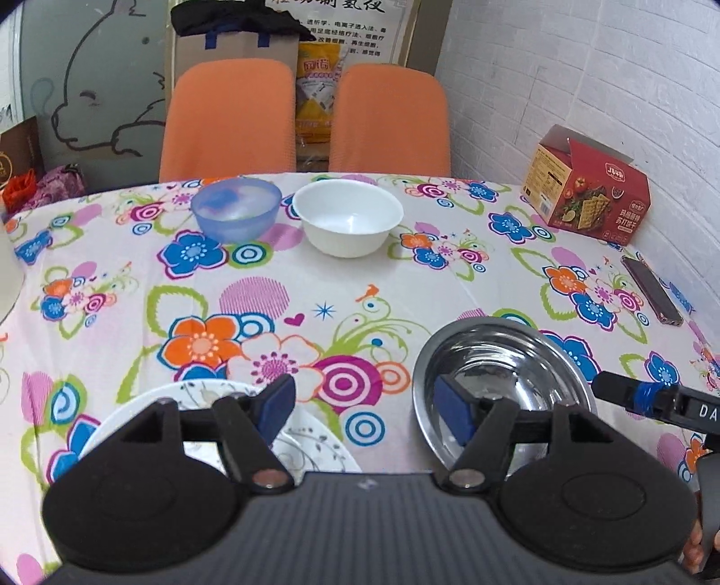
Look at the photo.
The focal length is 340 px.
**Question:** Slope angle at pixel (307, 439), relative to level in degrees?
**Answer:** 53

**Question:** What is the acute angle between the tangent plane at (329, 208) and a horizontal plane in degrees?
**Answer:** 67

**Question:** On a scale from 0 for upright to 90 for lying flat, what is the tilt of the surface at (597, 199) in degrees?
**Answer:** 1

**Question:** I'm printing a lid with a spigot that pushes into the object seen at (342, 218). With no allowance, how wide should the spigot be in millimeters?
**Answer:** 104

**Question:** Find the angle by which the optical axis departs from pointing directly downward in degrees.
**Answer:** 47

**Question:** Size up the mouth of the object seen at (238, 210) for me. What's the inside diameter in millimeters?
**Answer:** 92

